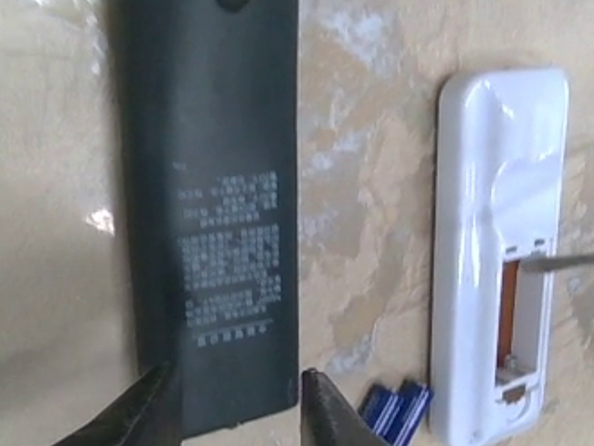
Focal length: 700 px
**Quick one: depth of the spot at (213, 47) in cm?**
16.5

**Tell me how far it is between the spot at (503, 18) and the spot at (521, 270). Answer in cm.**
8.3

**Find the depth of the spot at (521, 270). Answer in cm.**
23.4

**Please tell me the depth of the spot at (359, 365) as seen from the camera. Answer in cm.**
23.2

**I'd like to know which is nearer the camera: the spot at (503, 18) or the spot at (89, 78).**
spot at (89, 78)

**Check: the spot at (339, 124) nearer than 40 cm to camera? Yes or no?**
yes

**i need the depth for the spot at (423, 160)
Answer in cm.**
22.9

